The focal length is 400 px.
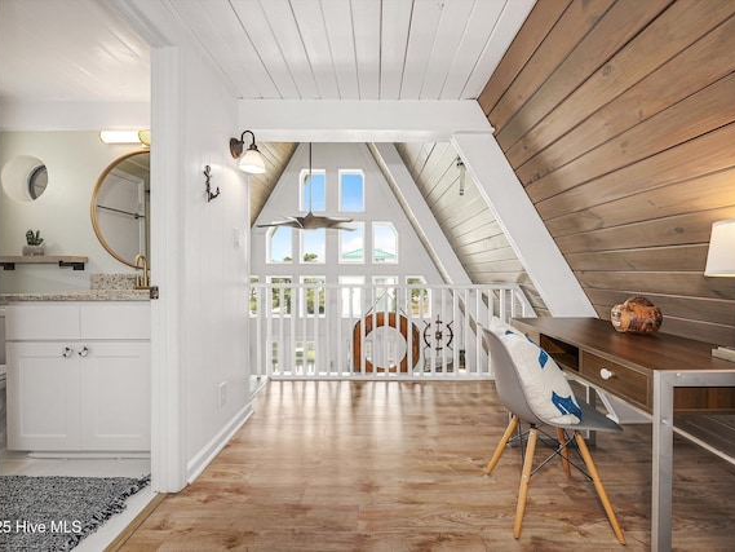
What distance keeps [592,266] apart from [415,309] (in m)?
5.03

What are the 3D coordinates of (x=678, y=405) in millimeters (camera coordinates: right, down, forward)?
(940, 390, 1193)

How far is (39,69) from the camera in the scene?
220 cm

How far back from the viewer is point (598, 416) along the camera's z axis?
163cm

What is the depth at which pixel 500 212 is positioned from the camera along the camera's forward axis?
2529mm

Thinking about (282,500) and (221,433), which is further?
(221,433)

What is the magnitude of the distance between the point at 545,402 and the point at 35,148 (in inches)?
129

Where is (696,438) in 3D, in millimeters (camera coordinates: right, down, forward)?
(1823, 900, 2185)

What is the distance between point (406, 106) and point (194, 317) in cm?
178

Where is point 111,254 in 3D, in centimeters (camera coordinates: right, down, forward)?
(-166, -14, 266)

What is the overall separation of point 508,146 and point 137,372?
2376 millimetres

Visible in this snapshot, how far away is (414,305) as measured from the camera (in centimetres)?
732

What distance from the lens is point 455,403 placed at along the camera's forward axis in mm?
2944

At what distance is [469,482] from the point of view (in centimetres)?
184

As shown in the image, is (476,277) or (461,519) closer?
(461,519)

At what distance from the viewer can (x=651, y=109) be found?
53.1 inches

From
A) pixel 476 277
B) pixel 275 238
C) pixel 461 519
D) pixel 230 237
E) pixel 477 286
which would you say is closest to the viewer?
pixel 461 519

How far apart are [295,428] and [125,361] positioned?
104 cm

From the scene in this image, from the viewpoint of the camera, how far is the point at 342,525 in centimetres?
156

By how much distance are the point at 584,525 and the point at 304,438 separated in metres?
1.46

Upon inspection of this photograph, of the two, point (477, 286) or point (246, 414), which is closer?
point (246, 414)

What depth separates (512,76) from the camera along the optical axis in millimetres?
1998

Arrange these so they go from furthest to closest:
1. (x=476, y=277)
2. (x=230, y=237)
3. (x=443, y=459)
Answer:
(x=476, y=277)
(x=230, y=237)
(x=443, y=459)
